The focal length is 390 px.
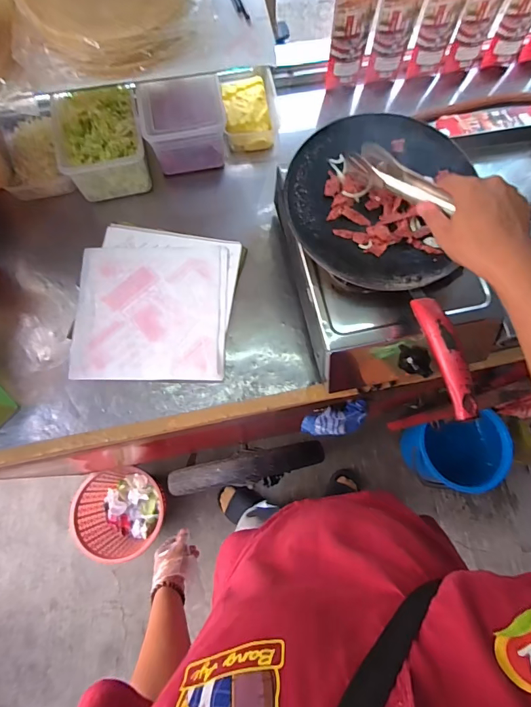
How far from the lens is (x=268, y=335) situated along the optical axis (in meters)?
0.681

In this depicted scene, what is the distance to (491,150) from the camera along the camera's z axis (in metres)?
0.797

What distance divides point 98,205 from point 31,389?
38.8 cm

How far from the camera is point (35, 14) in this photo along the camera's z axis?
1.576ft

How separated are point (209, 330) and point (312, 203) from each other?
267 millimetres

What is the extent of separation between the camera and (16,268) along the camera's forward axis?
72.3 cm

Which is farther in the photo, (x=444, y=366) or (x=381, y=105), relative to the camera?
(x=381, y=105)

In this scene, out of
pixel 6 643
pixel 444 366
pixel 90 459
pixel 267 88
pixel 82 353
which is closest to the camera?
pixel 444 366

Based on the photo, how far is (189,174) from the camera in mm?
788

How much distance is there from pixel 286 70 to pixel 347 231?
0.489 meters

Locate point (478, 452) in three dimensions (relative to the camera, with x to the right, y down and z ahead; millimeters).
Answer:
(702, 328, 1272)

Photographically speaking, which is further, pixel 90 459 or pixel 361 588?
pixel 90 459

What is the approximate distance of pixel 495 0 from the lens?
732mm

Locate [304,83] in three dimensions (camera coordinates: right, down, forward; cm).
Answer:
(8.5, -59.3, 84.5)

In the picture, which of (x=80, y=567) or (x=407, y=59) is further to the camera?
(x=80, y=567)

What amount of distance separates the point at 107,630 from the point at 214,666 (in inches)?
58.25

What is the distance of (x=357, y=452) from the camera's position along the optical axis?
1.585m

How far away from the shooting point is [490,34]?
0.789m

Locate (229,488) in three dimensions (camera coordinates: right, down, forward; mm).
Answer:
(-138, 514, 1465)

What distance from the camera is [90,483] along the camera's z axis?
130.3 cm

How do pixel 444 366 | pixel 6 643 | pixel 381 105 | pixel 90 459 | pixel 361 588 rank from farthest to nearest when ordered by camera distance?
pixel 6 643, pixel 90 459, pixel 381 105, pixel 444 366, pixel 361 588

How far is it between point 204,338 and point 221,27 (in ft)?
1.443

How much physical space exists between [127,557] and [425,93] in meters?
1.561
